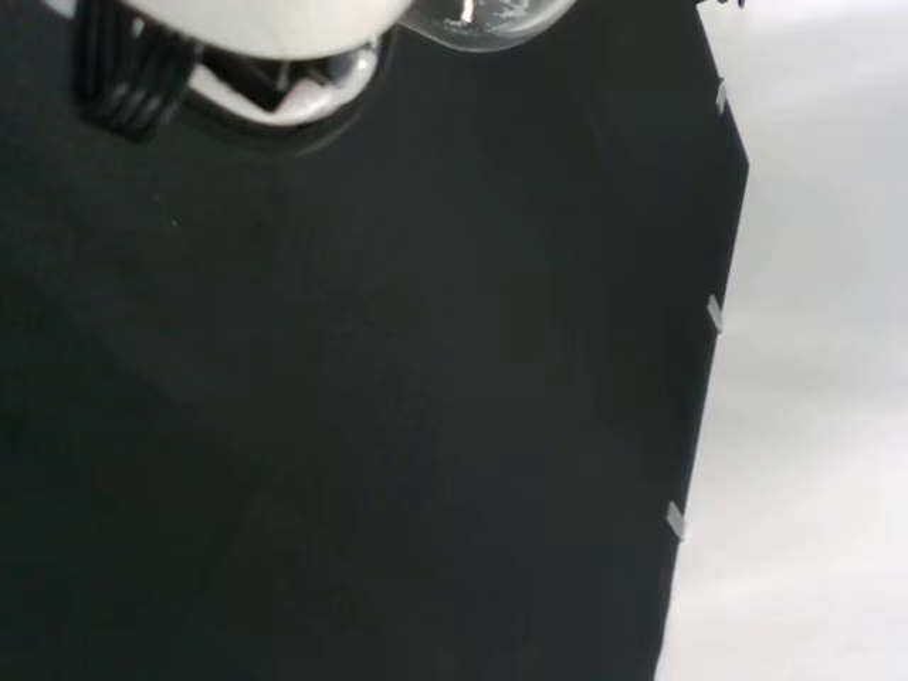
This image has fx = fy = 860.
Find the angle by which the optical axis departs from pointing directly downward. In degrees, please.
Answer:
Roughly 55°
